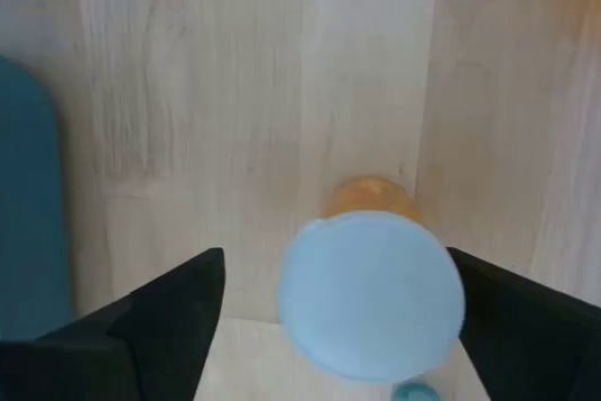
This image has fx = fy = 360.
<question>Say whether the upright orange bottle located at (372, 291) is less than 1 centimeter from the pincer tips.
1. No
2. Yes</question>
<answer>1</answer>
